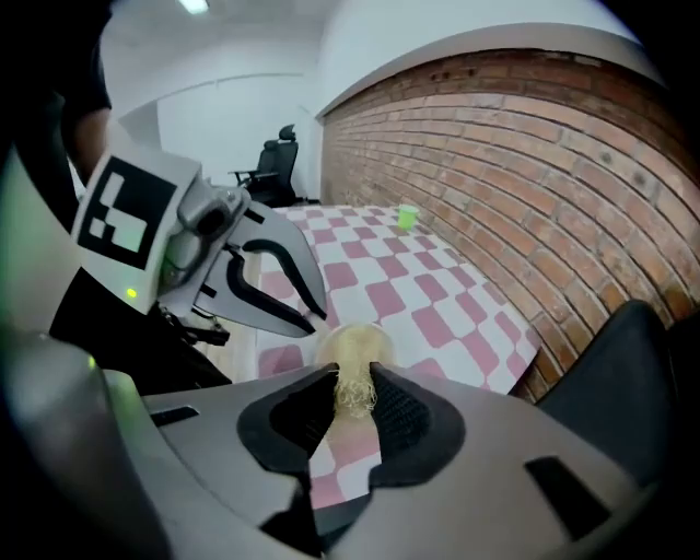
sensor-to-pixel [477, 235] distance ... 45.0 centimetres.
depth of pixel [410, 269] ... 42.4 centimetres.
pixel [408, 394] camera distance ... 6.2 centimetres.
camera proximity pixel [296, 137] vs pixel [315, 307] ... Pixel [315, 307].
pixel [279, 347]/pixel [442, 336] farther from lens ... Pixel [442, 336].
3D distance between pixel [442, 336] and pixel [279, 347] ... 29.0 centimetres.
